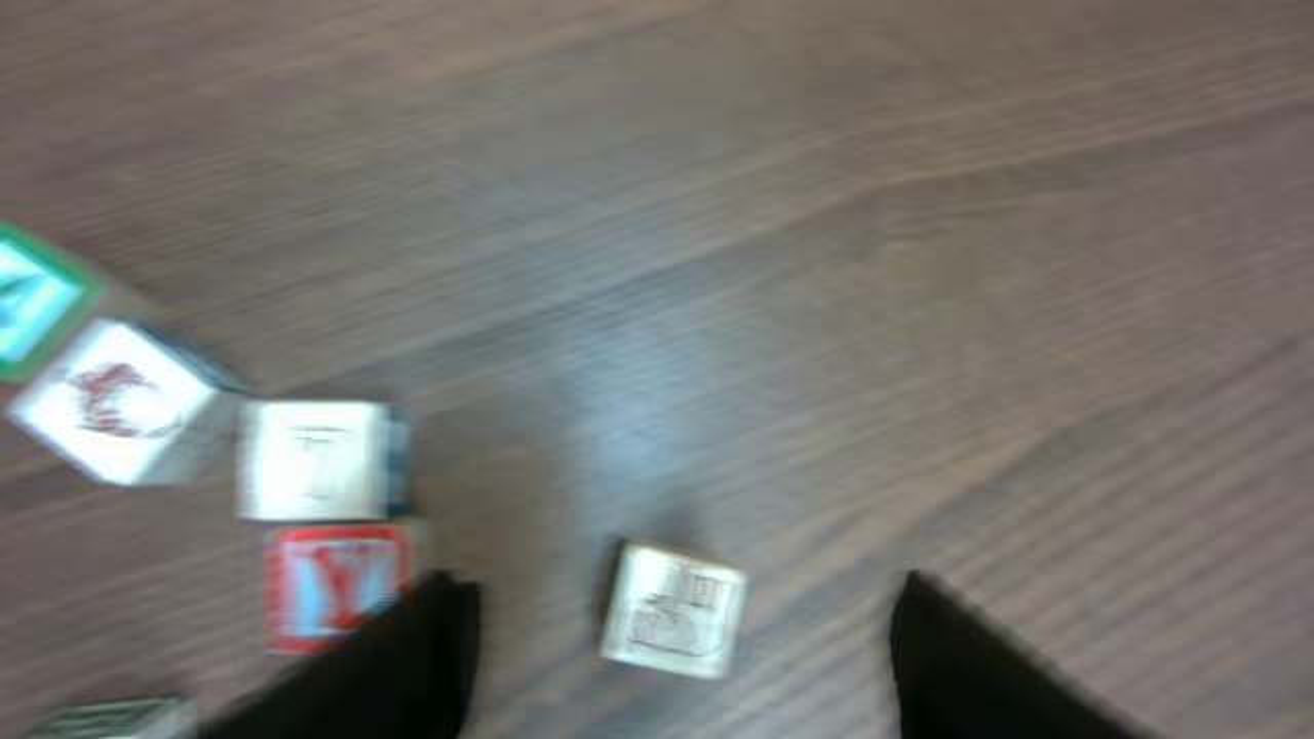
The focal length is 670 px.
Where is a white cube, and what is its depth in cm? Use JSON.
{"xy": [678, 594], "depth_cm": 17.5}
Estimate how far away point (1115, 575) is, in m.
0.231
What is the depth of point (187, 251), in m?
0.194
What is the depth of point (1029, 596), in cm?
22.4
